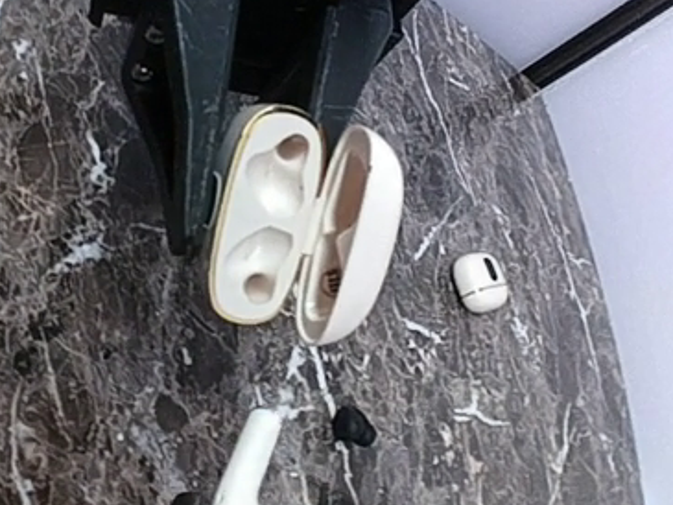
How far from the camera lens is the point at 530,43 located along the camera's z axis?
852 mm

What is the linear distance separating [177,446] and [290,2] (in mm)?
184

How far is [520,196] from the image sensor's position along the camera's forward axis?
2.089 feet

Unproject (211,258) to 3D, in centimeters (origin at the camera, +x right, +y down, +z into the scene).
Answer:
(-2.9, 0.2, 14.6)

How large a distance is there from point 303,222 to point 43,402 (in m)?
0.140

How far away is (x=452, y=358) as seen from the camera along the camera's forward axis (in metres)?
0.430

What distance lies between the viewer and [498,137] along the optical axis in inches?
25.76

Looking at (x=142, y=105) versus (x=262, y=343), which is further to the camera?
(x=262, y=343)

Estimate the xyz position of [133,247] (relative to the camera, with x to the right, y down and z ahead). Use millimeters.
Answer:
(-92, -1, 277)

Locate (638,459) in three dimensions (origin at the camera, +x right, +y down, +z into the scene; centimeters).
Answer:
(35.3, 24.2, 65.6)

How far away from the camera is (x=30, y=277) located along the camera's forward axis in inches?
9.21

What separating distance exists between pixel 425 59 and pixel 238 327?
0.389m

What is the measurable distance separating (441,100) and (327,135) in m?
0.447

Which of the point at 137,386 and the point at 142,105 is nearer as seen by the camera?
the point at 142,105

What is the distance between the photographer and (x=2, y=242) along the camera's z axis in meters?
0.230

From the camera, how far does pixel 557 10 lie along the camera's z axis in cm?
79.8

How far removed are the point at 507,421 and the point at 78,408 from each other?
326 millimetres

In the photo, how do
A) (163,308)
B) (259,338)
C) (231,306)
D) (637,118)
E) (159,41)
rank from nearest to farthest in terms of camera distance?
(231,306)
(159,41)
(163,308)
(259,338)
(637,118)

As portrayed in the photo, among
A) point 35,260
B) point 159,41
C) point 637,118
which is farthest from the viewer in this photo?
point 637,118

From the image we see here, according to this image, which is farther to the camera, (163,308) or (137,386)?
(163,308)

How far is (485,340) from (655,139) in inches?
17.87

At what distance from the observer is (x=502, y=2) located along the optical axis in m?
0.779

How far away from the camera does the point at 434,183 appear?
50.7 cm
